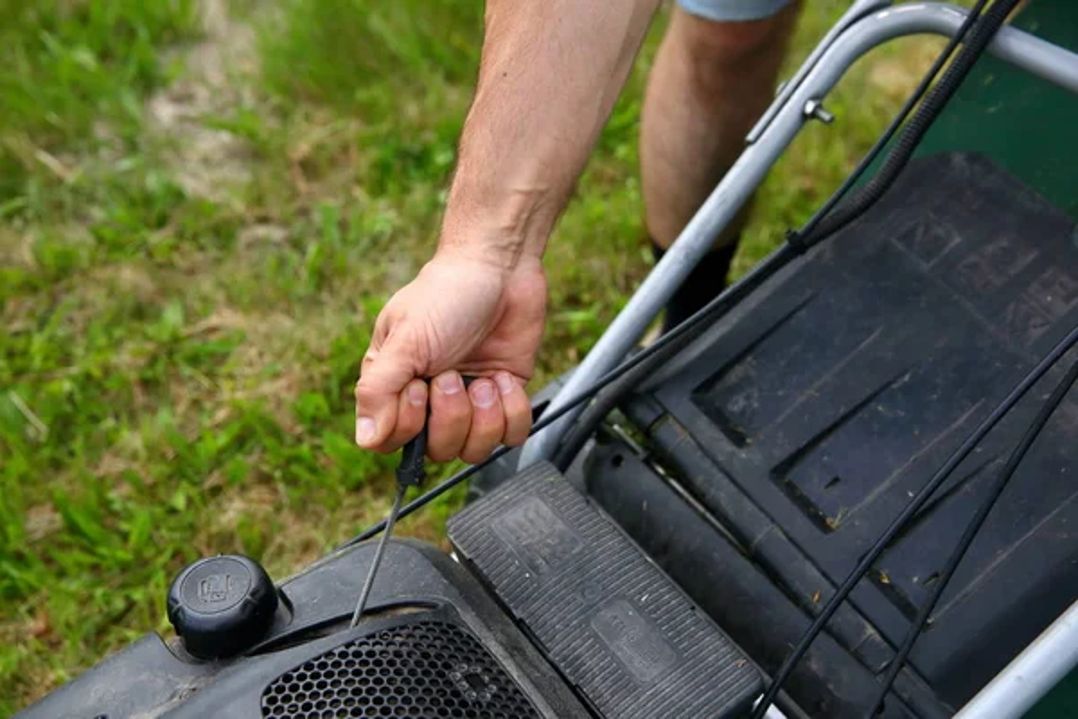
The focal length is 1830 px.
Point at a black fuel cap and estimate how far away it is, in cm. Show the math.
Location: (221, 606)
Endpoints: (176, 633), (268, 577)
Span in pixels = sqrt((268 - 176)**2 + (633 - 577)**2) = 108 px
Actual span ~ 5.8 cm
Distance = focal length * actual span / span in pixels = 1830 * 5.8 / 108 = 98.3 cm
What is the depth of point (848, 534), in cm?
110.7
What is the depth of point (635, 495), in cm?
117.3
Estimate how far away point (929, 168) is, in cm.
124.6
